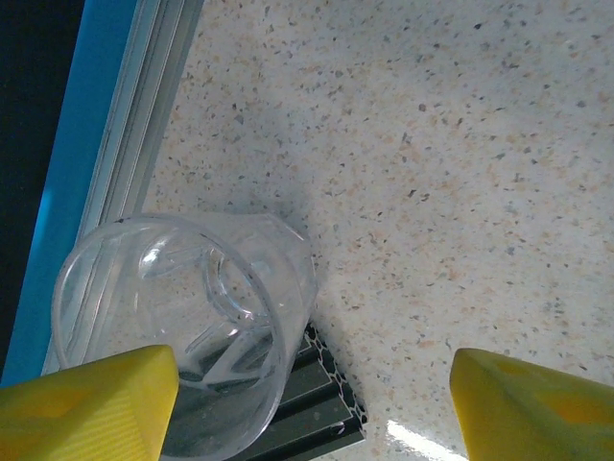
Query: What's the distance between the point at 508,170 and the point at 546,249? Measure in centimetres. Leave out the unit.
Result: 3.9
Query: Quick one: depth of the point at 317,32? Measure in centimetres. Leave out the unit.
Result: 17.8
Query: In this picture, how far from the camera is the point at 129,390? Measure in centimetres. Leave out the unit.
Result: 7.1
